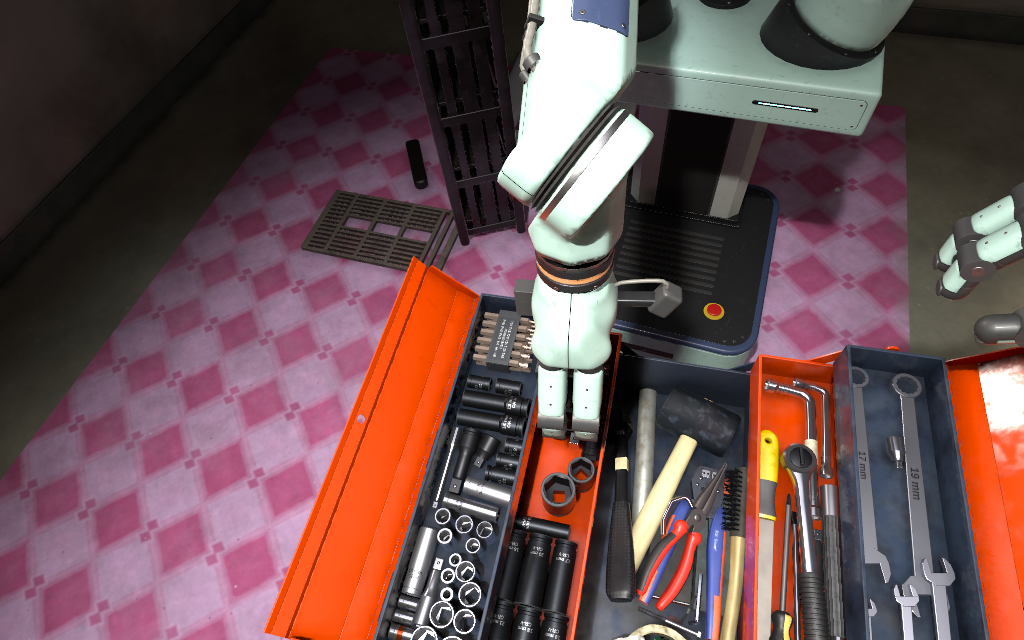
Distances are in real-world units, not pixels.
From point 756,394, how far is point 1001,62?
7.678 feet

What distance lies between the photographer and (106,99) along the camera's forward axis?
2.248 m

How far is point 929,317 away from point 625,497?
1.385m

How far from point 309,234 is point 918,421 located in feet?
5.952

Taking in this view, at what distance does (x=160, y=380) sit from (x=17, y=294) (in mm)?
722

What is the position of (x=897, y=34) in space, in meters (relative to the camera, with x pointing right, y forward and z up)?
(1.493, 2.312, 1.106)

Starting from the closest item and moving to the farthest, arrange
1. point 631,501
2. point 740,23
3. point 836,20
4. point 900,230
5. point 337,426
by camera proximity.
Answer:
point 631,501 → point 836,20 → point 740,23 → point 337,426 → point 900,230

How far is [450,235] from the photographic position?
1.952 m

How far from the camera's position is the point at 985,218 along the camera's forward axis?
0.436 metres

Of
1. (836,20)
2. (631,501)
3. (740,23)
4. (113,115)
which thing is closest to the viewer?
(631,501)

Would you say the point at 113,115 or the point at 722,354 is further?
the point at 113,115

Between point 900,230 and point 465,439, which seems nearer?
point 465,439

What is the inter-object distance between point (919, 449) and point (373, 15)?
110.88 inches

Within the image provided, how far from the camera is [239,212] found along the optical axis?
212.7 centimetres

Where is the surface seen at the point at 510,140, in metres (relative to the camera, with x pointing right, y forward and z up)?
(-0.004, 1.618, 0.486)

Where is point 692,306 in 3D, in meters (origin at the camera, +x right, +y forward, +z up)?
(0.435, 1.437, 0.032)

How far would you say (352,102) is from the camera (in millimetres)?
2404

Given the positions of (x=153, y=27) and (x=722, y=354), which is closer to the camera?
(x=722, y=354)

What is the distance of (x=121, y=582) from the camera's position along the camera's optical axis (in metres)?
1.471

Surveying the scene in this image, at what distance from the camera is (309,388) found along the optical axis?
1.714 meters

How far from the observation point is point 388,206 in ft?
6.757

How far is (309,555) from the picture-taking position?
544 millimetres

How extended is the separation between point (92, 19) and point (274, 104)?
641 millimetres
